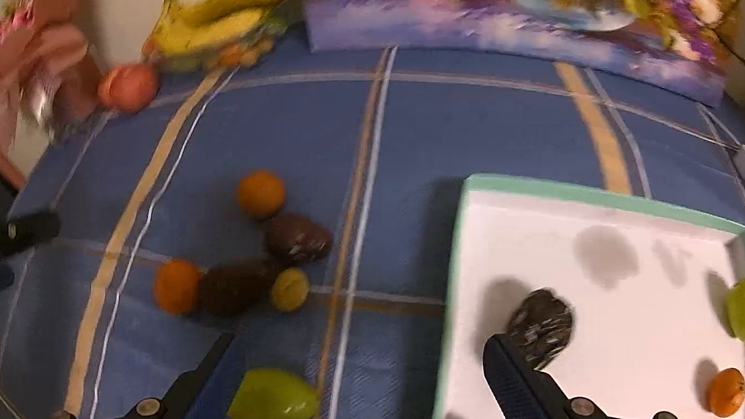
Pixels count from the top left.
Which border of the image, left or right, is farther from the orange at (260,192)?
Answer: Right
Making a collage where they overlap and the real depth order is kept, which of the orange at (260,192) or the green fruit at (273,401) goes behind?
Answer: The orange
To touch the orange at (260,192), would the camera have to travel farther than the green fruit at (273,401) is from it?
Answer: Yes
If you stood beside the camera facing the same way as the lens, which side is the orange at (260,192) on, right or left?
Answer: Left
